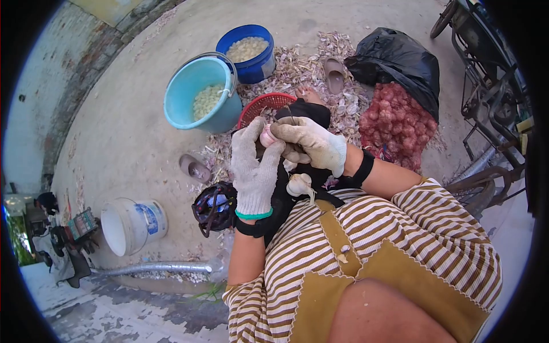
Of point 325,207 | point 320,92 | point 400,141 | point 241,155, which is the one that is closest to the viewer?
point 241,155

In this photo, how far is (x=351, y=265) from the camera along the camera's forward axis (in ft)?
0.553

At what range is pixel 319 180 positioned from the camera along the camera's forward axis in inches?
15.41

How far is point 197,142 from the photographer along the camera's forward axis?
904 mm

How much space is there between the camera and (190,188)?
2.971ft

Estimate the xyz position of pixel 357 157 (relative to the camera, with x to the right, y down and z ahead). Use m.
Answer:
(0.144, -0.027, 0.266)

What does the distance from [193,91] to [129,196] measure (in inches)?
35.13

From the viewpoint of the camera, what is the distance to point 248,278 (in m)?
0.283

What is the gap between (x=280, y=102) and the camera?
75.2 cm

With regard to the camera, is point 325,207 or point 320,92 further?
point 320,92

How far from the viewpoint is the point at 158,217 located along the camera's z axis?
85.9 cm

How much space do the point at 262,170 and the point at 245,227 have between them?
0.106m

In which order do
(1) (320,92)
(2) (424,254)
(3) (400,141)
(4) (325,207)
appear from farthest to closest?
(1) (320,92) → (3) (400,141) → (4) (325,207) → (2) (424,254)

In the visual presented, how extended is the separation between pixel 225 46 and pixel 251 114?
37.7 centimetres

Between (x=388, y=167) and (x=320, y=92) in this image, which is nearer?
(x=388, y=167)

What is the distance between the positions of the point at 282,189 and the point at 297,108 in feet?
0.754

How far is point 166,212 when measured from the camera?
92.9cm

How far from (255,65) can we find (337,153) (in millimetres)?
619

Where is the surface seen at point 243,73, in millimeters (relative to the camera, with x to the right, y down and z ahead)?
(-126, -460, 709)

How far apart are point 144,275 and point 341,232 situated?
5.016ft

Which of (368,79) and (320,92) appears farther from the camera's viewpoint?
(320,92)

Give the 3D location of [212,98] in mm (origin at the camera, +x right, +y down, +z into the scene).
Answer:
(-290, -381, 793)

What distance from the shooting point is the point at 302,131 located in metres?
0.257
